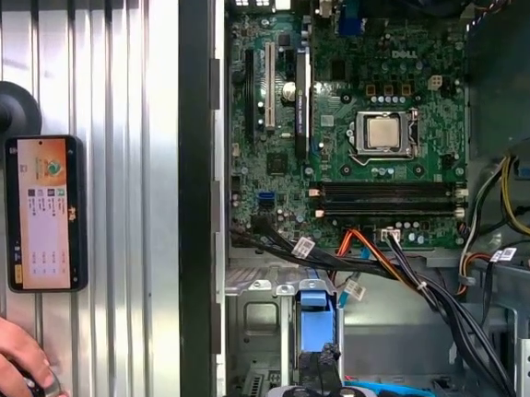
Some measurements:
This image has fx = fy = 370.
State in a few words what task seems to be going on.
Working on an open desktop computer
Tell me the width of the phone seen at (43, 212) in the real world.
8.2 cm.
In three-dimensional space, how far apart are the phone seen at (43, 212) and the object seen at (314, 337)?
32.6 cm.
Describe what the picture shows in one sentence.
An open computer case with a green Dell motherboard and bundled cables sits beside a ridged metallic surface, where a phone with its screen lit lies near a person's hand.
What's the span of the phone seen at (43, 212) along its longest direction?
16.5 cm.
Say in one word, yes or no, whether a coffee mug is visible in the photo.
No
